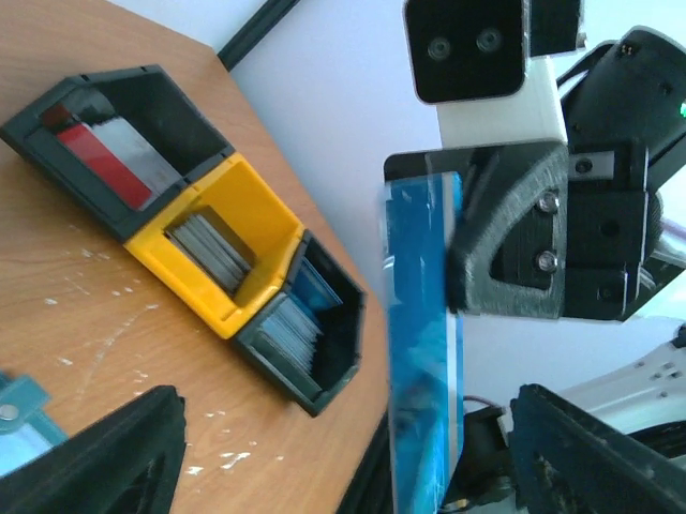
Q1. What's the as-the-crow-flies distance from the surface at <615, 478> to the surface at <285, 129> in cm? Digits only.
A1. 84.2

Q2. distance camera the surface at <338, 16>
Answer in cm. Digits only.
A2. 76.7

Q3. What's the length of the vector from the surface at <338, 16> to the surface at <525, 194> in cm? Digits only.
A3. 77.1

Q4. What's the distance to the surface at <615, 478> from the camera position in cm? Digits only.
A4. 5.8

